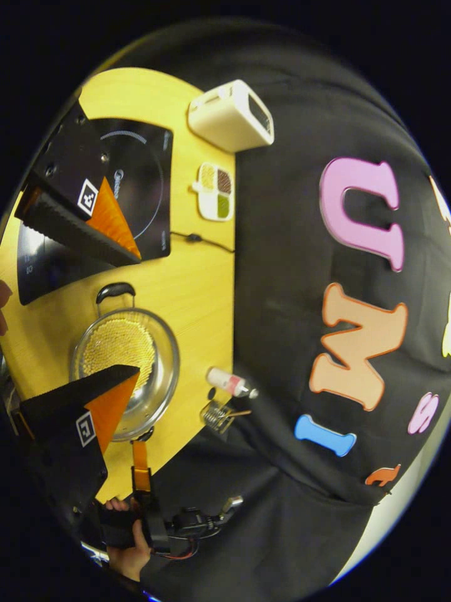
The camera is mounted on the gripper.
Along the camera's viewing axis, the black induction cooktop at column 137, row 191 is 242 millimetres out.
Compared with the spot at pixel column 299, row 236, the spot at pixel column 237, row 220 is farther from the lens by 110 millimetres.
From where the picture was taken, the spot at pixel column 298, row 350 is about 530 millimetres away.
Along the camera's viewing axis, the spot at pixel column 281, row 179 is 452 millimetres out.
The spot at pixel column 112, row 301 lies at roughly 294 millimetres from the camera.
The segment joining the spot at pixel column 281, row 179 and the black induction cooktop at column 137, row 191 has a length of 418 millimetres.
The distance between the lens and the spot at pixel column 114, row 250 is 103 millimetres.
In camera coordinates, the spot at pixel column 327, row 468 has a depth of 477 millimetres.
